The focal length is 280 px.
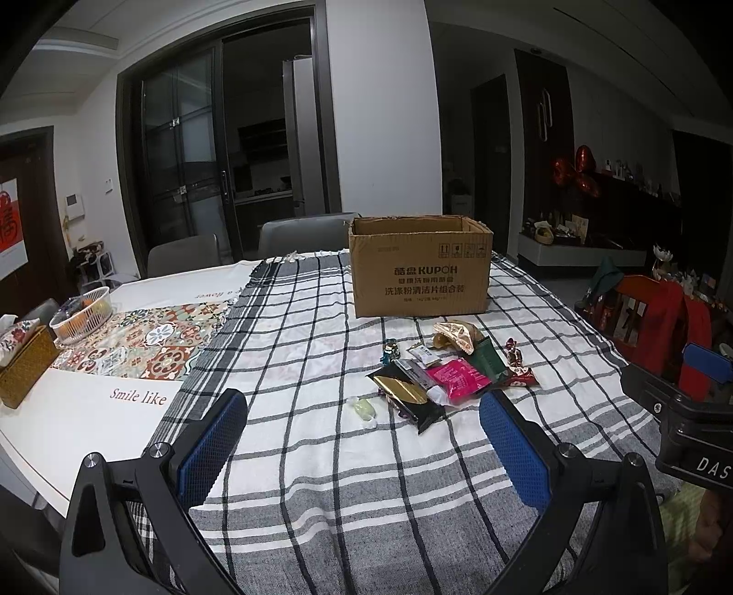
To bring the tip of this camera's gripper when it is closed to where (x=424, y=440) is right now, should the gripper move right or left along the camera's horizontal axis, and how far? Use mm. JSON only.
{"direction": "right", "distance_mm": 64}

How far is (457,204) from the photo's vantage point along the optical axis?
337.8 cm

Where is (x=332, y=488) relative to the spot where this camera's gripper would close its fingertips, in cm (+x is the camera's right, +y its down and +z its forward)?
(-2.8, 13.0, 9.4)

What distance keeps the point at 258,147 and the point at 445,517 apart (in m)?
4.05

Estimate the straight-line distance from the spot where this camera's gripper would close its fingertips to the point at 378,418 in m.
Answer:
0.19

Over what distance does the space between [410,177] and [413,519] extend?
1.59 m

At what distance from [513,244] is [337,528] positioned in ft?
9.82

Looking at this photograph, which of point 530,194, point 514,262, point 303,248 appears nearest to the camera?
point 303,248

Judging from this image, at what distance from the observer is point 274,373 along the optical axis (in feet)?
1.24

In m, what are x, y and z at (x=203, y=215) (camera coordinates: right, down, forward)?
(-1.060, -0.636, 1.580)

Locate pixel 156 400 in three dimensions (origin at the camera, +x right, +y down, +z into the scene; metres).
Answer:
(-0.310, 0.133, 0.325)

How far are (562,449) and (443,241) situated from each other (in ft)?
1.25

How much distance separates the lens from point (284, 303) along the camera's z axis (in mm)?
573

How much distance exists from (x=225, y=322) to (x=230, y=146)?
12.141 ft

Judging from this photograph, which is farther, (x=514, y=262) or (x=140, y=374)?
(x=514, y=262)

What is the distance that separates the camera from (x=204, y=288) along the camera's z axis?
27.86 inches

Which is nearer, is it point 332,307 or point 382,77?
point 332,307

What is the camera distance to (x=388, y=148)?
1365 mm

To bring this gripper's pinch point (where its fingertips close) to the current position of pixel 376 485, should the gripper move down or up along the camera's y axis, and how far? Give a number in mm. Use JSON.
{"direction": "down", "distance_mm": 126}

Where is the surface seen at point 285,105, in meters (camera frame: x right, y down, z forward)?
(-0.501, -1.328, 1.403)

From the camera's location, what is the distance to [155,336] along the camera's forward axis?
0.49 m

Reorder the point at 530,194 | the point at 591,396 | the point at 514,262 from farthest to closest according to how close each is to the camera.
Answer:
1. the point at 514,262
2. the point at 530,194
3. the point at 591,396

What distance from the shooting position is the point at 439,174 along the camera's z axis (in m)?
1.44

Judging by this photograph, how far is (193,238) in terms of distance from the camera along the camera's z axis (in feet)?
2.88

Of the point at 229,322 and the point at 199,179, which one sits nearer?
the point at 229,322

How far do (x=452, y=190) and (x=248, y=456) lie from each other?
12.702 feet

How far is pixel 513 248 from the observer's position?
2574 millimetres
